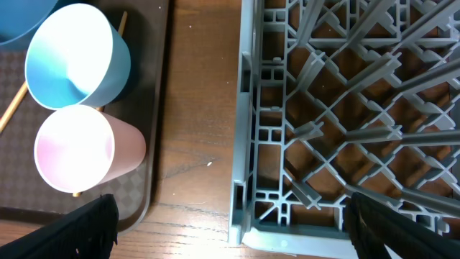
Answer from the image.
the pinkish-white cup depth along approach from the fingertips (inches): 5.8
L/R offset from the jaws to the pinkish-white cup (inches): 5.9 left
Euclidean distance to the black tray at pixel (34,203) from fingertips (inches): 12.7
